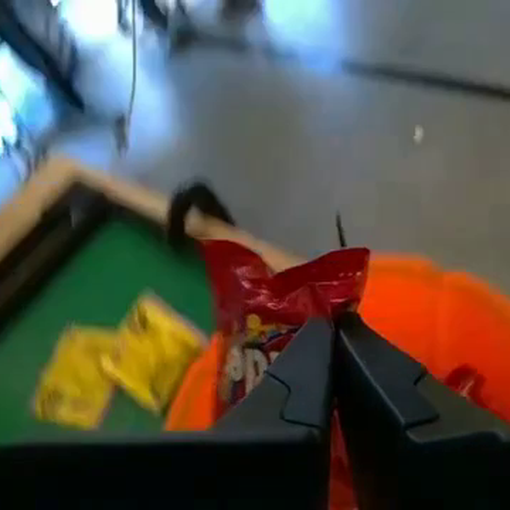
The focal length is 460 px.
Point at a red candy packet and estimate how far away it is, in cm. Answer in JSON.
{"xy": [267, 299], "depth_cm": 12.7}
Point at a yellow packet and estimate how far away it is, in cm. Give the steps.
Position in the image: (72, 397)
Opposite edges: (67, 424), (86, 328)
Apparent size = √((86 − 67)² + (424 − 328)²) = 98 px
Real size ≈ 8.5 cm
Depth = focal length × real size / apparent size = 460 × 8.5 / 98 = 39.9 cm
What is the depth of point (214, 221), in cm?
47.6
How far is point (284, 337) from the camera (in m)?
0.120
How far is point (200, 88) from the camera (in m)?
2.218
